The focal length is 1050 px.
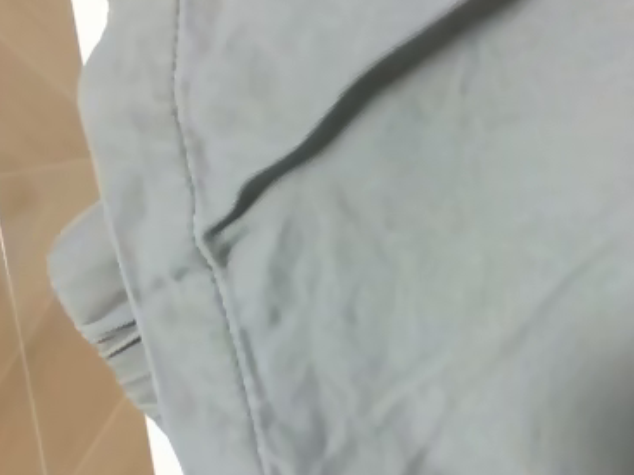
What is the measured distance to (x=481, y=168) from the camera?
21.7 cm

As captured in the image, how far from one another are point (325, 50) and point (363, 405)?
0.254 feet

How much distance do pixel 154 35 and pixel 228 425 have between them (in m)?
0.090

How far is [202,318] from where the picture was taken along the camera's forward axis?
244mm

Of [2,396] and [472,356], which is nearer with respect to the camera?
[472,356]

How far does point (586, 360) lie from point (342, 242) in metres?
0.058

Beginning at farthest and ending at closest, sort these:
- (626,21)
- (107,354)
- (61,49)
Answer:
(61,49) > (107,354) > (626,21)

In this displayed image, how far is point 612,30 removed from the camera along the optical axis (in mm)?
205

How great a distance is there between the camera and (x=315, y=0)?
0.224 metres

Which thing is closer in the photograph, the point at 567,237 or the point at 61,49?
the point at 567,237

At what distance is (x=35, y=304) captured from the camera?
3.928 feet

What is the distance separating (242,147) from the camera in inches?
9.19

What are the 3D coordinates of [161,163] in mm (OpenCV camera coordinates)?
(-35, -17, 244)

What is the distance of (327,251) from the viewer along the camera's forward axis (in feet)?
0.762

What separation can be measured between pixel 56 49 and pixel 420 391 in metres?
1.018

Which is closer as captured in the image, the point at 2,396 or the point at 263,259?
the point at 263,259

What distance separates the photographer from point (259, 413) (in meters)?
0.240

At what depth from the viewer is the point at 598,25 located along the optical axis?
0.207 m

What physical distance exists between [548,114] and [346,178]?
0.150 feet

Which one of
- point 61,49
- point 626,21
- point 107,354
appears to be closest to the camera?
point 626,21

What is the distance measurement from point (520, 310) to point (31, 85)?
104.4 centimetres

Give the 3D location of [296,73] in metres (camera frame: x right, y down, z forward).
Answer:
(-0.004, -0.035, 0.226)

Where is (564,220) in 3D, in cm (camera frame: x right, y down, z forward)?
(5.0, -0.4, 21.1)
